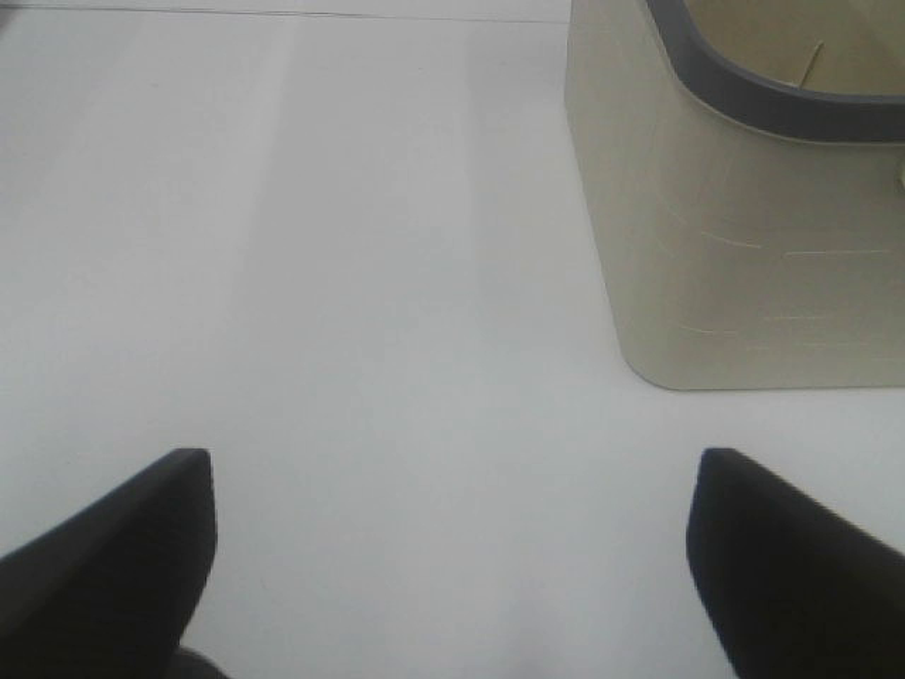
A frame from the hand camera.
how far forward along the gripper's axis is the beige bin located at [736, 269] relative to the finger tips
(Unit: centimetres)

20.2 centimetres or so.

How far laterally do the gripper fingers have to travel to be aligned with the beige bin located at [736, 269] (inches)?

Probably 5.2 inches right.

